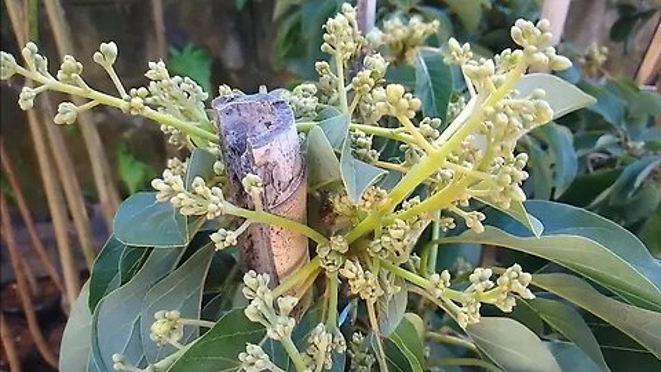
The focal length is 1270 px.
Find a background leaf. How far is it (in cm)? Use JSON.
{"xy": [555, 93], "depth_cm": 43.3}
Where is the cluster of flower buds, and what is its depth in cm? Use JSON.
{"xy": [482, 292], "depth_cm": 36.7}
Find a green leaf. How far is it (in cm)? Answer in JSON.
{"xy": [176, 299], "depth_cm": 41.0}
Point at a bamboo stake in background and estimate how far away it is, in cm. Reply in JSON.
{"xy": [278, 172], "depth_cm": 36.6}
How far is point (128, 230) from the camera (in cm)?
39.4
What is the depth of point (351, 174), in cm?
36.0
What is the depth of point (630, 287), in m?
0.396
